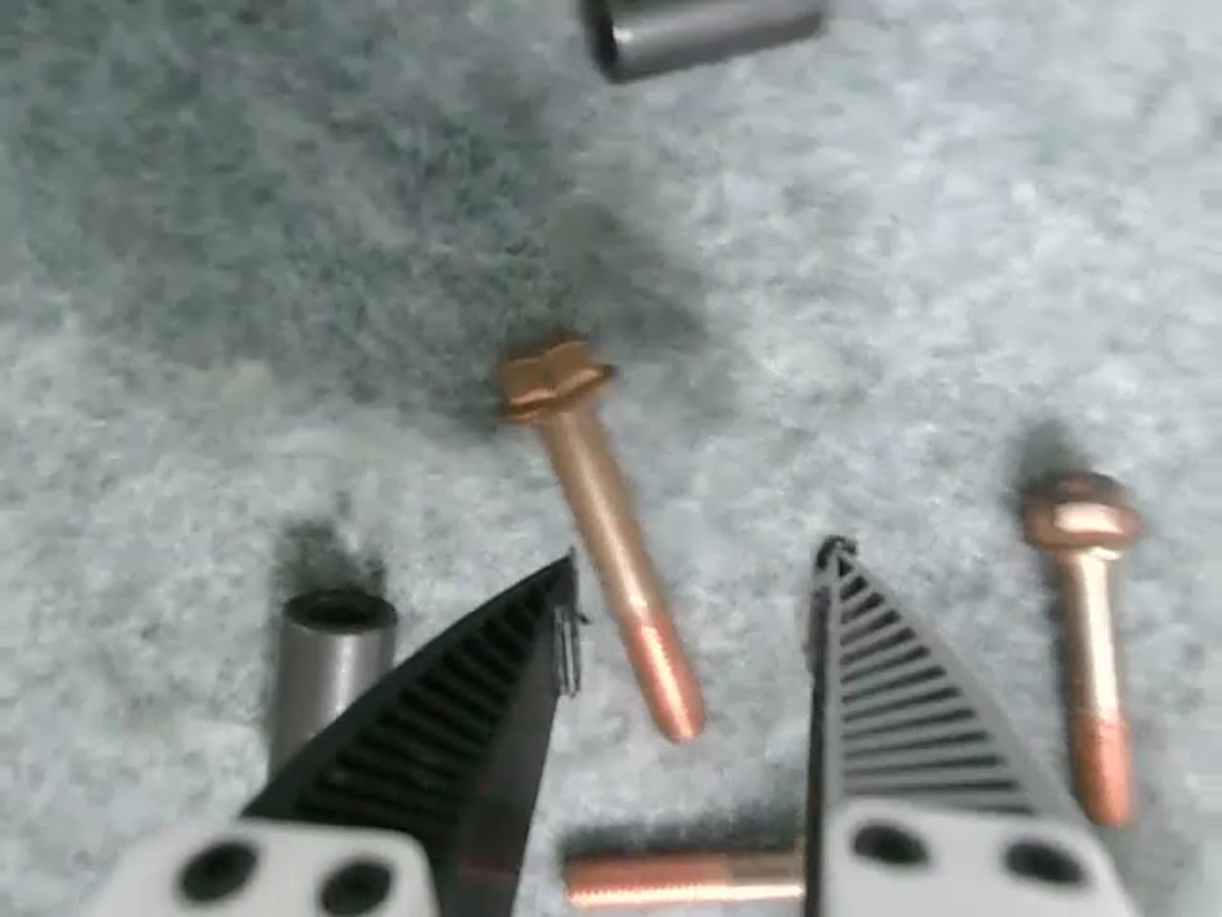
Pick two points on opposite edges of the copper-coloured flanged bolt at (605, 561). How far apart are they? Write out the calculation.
Real size ≈ 6.4 cm
Endpoints: (545, 346), (642, 694)
Size in the image = √((642 − 545)² + (694 − 346)²) = 361 px
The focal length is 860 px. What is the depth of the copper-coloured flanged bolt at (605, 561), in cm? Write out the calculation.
Depth = focal length × real size / size in the image = 860 × 6.4 / 361 = 15.2 cm
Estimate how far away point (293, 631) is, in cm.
13.1
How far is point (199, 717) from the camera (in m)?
0.14
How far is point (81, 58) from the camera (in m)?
0.12
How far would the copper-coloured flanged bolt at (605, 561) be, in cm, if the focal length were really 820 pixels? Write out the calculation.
Depth = focal length × real size / size in the image = 820 × 6.4 / 361 = 14.5 cm
